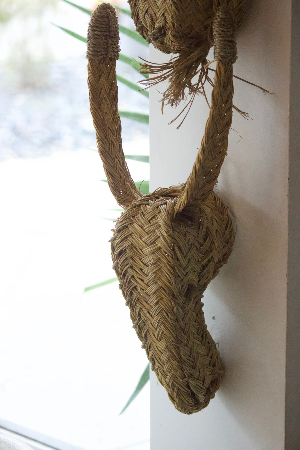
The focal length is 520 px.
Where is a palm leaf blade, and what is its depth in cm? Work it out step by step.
Position in the image: (138, 387)
Endpoints: (120, 415), (149, 364)
Size in the image = sqrt((149 - 120)^2 + (415 - 364)^2) = 59 px
True size ≈ 10.0 cm
Depth = focal length * true size / size in the image = 520 * 10.0 / 59 = 88.1 cm
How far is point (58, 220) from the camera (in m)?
1.145
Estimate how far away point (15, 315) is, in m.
1.217
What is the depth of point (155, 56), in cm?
65.3
